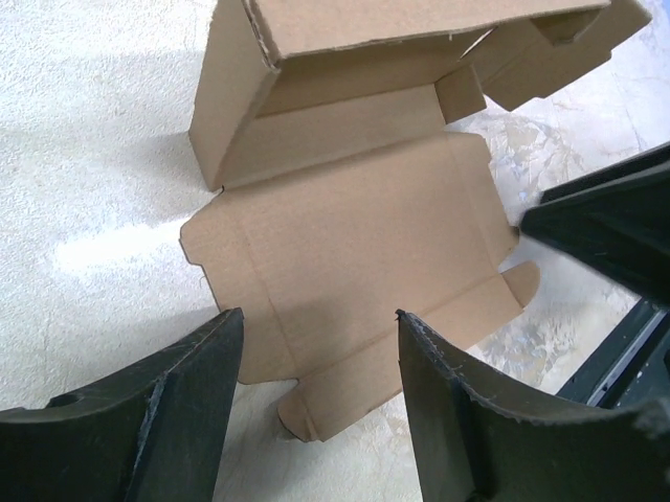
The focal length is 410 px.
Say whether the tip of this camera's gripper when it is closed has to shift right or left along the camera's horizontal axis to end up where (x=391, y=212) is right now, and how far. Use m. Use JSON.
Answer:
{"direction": "right", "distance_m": 0.031}

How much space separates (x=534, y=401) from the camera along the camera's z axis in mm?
73

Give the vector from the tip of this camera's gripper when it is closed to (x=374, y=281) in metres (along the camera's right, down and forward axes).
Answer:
(0.023, -0.012, 0.036)

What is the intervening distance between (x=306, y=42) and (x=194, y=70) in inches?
3.63

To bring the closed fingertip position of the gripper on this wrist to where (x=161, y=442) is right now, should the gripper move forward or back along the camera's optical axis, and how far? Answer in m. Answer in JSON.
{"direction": "back", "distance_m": 0.068}

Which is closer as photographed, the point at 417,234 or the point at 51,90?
the point at 51,90

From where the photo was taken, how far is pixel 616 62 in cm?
39.8

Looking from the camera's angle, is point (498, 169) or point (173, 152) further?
point (498, 169)

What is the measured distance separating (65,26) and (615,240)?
0.236 meters

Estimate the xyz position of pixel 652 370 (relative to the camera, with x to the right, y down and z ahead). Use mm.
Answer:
(251, 94, 326)

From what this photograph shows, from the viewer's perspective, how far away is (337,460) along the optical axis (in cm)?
16.7

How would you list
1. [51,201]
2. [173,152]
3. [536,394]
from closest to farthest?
[536,394]
[51,201]
[173,152]

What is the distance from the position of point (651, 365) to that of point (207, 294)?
1.169ft

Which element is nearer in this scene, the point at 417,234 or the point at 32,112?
the point at 32,112

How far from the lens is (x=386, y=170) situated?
0.195 m

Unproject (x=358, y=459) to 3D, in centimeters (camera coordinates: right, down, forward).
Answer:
(0.7, 8.7, 17.2)

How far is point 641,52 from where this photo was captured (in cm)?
44.2

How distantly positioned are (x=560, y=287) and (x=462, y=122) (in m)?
0.132

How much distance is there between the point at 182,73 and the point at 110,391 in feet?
0.416

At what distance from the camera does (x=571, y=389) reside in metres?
0.266

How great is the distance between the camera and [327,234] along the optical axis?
0.578 feet

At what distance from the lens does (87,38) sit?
5.56 inches

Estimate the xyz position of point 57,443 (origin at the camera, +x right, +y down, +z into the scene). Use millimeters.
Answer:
(-36, 24, 50)

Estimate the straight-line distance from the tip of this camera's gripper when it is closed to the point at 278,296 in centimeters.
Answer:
2.4

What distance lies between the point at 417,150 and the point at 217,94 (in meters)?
0.117

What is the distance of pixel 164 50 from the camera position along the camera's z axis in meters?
0.156

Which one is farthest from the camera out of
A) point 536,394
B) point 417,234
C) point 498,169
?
point 498,169
